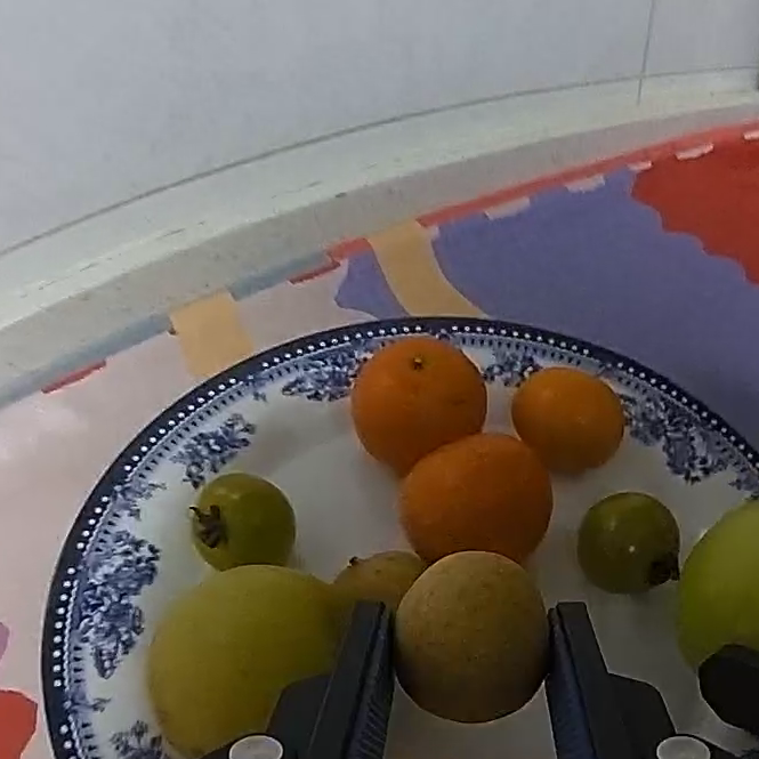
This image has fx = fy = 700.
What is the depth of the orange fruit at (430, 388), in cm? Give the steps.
True span ≈ 4.0 cm
Edge pixels: (356, 431), (473, 364)
Apparent span = sqrt((473 - 356)^2 + (431 - 364)^2) = 135 px
Distance = focal length * true span / apparent span = 700 * 4.0 / 135 = 20.7 cm
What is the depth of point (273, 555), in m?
0.178
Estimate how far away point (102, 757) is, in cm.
13.8
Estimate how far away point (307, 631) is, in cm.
13.4
